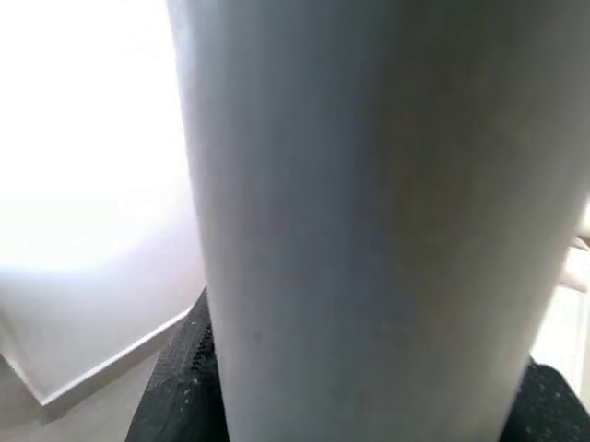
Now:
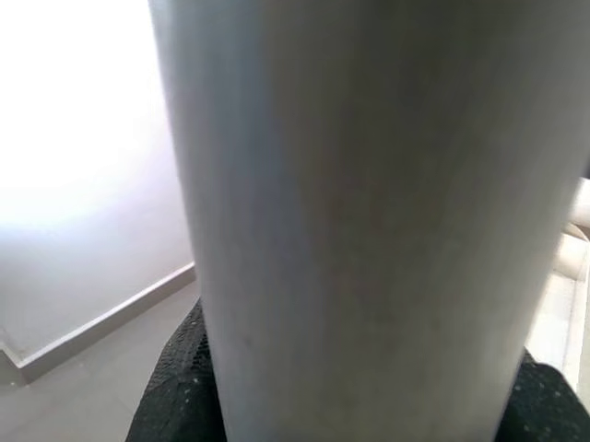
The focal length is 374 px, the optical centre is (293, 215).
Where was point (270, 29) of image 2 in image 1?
out of view
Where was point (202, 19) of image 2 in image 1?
out of view
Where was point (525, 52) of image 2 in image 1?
out of view
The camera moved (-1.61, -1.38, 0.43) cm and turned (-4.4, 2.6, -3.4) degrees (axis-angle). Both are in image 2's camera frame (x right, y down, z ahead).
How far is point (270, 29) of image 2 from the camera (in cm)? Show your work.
Same point in image 1: out of view, so can't triangulate
Estimated depth ≈ 4.8 cm
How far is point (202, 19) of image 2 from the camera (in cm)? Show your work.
Same point in image 1: out of view, so can't triangulate
Estimated depth ≈ 5.0 cm
